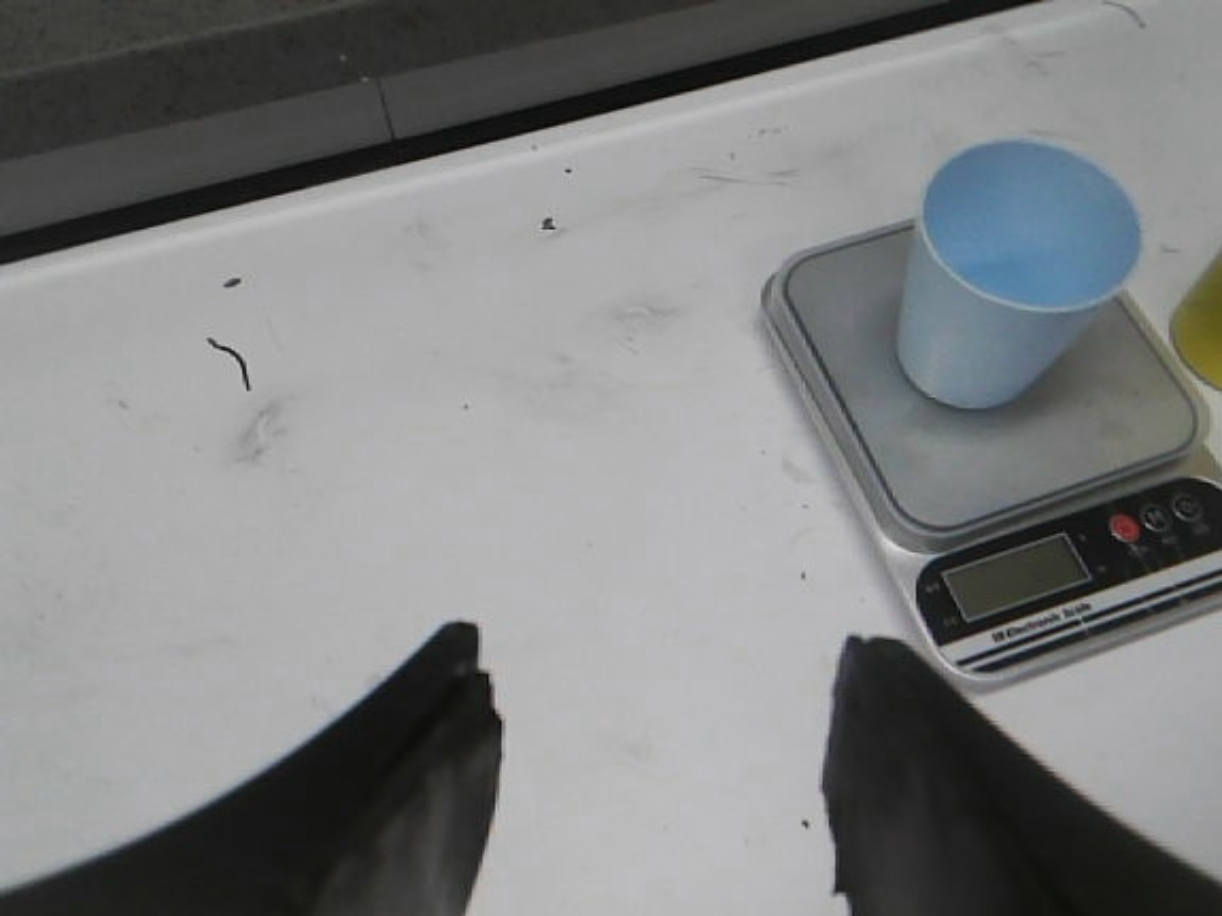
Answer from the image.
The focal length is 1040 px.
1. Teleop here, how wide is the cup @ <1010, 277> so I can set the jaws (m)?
0.070
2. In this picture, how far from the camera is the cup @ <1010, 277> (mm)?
397
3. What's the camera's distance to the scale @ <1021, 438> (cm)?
41.2
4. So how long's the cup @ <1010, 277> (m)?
0.100
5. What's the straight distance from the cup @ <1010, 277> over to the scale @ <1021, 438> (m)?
0.064
